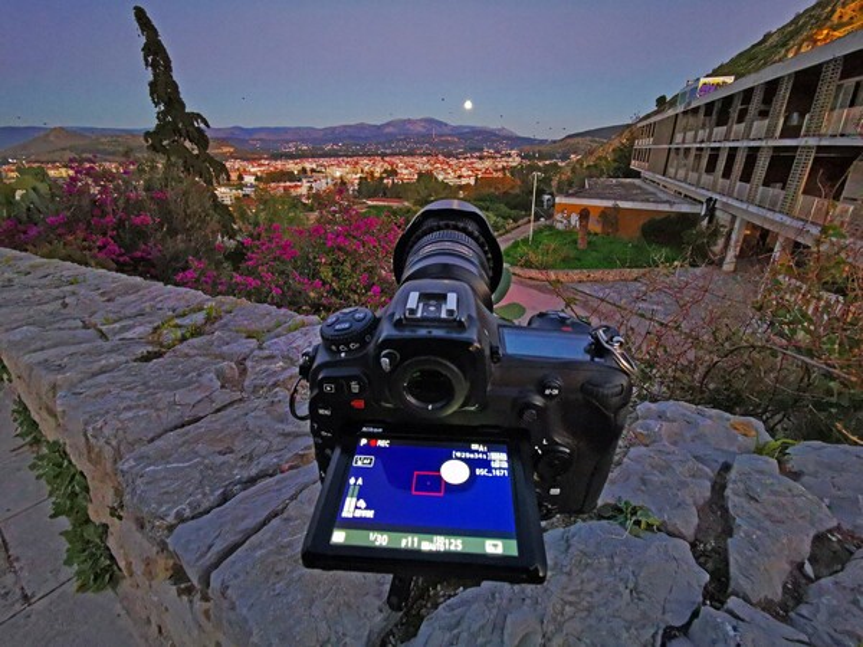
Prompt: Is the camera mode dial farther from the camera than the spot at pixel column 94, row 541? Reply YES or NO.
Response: NO.

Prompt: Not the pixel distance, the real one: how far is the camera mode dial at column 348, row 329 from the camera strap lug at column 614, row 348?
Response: Approximately 12.2 cm.

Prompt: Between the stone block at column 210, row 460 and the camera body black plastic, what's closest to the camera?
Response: The camera body black plastic.

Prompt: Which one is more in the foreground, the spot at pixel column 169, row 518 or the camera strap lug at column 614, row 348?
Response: The camera strap lug at column 614, row 348.

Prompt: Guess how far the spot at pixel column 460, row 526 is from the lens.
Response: Approximately 20.8 cm.

